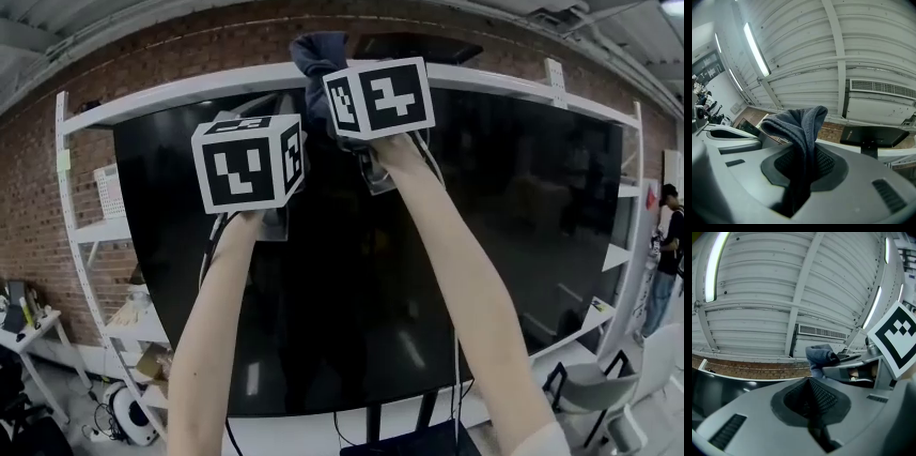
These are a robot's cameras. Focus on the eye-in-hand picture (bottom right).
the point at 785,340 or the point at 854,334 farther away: The point at 854,334.
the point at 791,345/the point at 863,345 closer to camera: The point at 791,345.
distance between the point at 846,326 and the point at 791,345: 5ft.
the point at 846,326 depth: 5ft.
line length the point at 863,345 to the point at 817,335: 10ft.
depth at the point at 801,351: 4ft.
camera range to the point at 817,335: 4ft.
